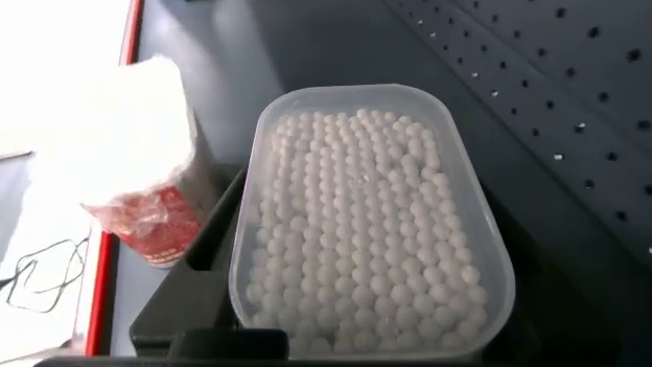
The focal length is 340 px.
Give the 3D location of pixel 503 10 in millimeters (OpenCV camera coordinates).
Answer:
(133, -130, 255)

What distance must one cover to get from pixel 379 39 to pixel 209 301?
0.356m

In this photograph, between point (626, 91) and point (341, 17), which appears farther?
point (341, 17)

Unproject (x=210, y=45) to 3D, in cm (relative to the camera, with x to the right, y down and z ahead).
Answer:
(-13.0, -15.5, 38.2)

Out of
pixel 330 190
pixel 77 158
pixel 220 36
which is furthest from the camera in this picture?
pixel 220 36

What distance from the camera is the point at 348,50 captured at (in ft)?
1.174

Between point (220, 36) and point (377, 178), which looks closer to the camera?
point (377, 178)

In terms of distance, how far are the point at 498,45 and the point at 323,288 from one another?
0.264 meters

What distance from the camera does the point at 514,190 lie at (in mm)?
229

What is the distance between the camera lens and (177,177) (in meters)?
0.157

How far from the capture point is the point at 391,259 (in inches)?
3.31

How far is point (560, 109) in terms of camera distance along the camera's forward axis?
8.77 inches

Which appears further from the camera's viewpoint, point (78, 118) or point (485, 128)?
point (485, 128)

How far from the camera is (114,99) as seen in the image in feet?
0.619

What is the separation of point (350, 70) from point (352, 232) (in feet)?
0.902

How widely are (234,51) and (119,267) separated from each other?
0.839 feet

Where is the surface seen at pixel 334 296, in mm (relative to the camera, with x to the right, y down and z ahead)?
(2, 26, 80)

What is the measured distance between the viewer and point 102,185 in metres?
0.149

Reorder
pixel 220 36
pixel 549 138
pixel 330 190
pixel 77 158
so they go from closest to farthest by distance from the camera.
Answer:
pixel 330 190 < pixel 77 158 < pixel 549 138 < pixel 220 36

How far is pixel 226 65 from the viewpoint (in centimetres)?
35.4

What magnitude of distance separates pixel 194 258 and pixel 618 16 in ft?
0.782

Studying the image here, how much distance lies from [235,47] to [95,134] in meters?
0.244

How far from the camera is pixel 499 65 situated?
26.7cm
